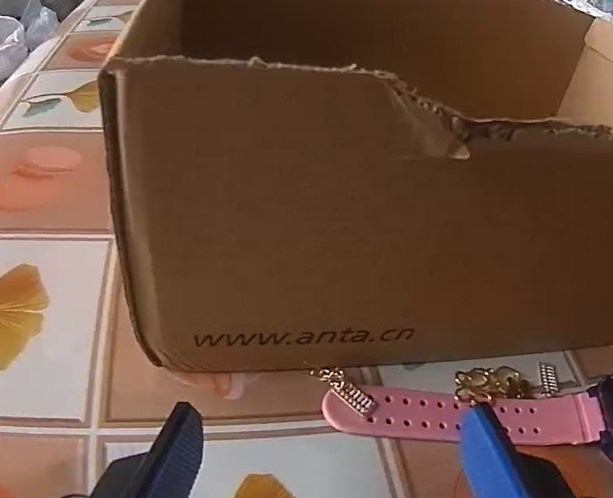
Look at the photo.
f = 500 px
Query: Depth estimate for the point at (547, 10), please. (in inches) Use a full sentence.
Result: From the viewpoint of this photo, the point at (547, 10) is 11.8 in away.
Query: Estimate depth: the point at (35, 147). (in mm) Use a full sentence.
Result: The range from the camera to the point at (35, 147) is 254 mm.
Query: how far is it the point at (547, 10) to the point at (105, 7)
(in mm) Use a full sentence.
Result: distance from the point at (547, 10) to the point at (105, 7) is roughly 433 mm
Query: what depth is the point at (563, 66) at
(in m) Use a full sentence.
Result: The distance between the lens and the point at (563, 66) is 0.327 m.
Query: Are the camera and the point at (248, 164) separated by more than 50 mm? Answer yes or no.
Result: Yes.
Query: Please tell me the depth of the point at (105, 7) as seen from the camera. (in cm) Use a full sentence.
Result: The depth of the point at (105, 7) is 46.5 cm.
